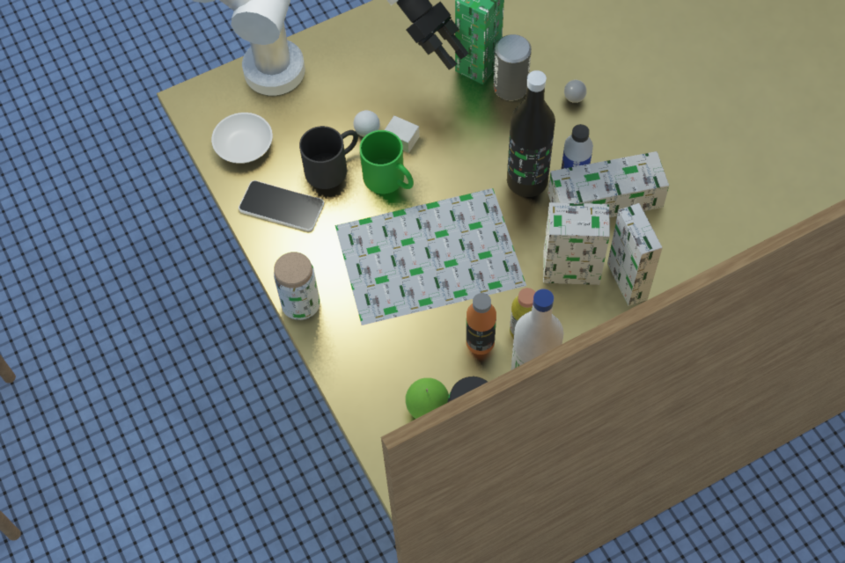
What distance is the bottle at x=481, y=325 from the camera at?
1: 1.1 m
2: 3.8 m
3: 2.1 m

3: 2.1 m

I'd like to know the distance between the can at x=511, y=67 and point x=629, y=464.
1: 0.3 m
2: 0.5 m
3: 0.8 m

3: 0.8 m

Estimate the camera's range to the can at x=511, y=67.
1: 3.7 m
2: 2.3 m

2: 2.3 m

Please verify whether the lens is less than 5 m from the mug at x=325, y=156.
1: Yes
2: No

1: Yes

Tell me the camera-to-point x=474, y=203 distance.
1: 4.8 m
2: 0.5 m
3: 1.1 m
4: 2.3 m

4: 2.3 m

